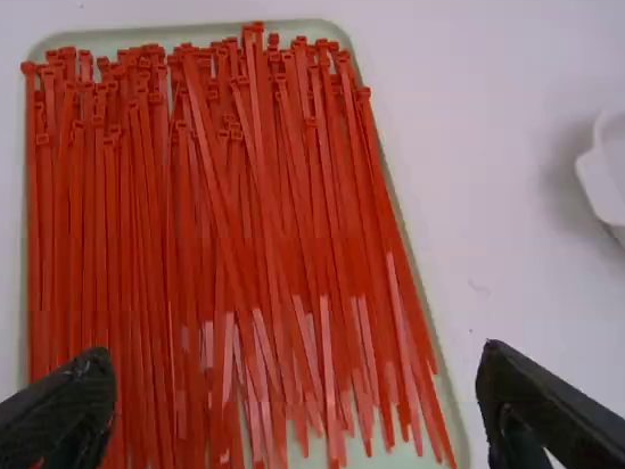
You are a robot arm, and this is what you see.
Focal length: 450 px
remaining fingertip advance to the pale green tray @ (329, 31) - 35.1 cm
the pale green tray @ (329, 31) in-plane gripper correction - right: 3.0 cm, up: 3.9 cm
